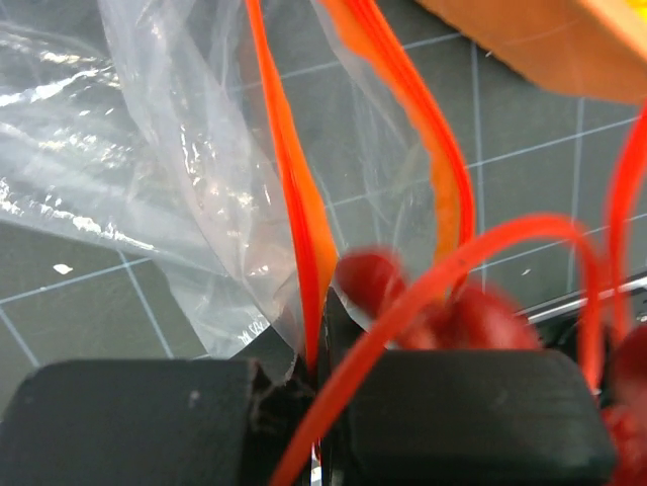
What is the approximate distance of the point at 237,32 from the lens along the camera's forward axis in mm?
287

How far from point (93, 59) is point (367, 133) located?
0.677ft

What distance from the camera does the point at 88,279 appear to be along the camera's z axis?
321 millimetres

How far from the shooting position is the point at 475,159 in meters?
0.358

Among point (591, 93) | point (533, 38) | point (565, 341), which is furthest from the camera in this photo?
point (565, 341)

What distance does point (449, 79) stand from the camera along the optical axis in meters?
0.325

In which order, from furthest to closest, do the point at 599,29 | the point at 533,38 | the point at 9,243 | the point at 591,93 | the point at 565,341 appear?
the point at 565,341
the point at 9,243
the point at 591,93
the point at 533,38
the point at 599,29

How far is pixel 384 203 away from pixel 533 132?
0.153m

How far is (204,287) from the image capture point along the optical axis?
13.52 inches

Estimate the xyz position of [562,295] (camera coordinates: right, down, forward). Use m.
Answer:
(0.269, 0.056, 0.445)

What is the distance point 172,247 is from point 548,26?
29.0 centimetres

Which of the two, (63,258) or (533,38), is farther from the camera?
(63,258)

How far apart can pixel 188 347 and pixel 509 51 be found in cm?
35.5

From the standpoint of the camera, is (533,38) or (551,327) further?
(551,327)

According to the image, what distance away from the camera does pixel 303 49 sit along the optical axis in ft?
0.963

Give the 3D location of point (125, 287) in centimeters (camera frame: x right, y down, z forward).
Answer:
(-16.6, 3.5, 33.0)

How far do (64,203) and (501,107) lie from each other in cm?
36.6

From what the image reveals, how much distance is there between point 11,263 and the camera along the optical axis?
0.995 ft

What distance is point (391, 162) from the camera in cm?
34.0

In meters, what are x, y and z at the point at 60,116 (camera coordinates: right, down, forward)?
(-0.186, -0.090, 0.277)

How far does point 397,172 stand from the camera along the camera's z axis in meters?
0.344

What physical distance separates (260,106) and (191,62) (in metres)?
0.059

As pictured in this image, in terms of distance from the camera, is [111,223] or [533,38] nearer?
[533,38]
